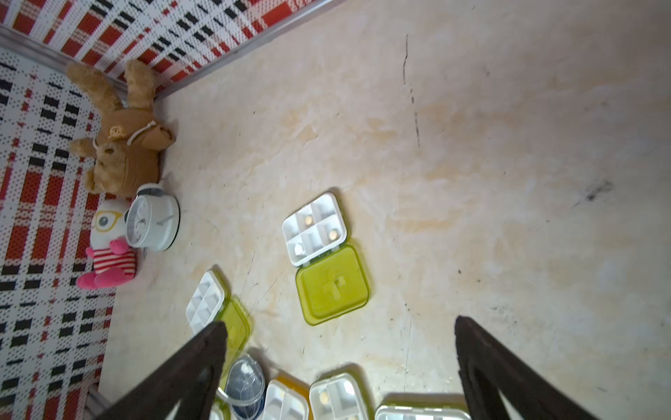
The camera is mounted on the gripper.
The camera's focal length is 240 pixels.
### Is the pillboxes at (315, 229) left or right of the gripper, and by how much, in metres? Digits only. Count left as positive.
+0.031

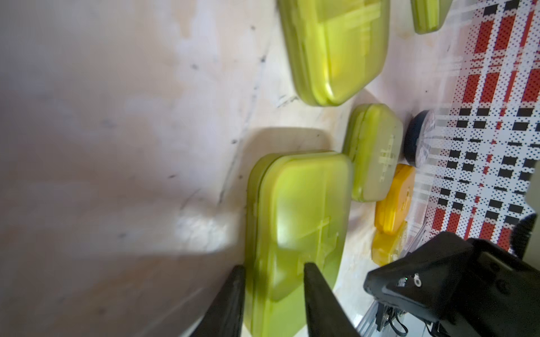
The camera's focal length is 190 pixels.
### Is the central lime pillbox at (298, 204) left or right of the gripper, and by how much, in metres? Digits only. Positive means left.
-0.012

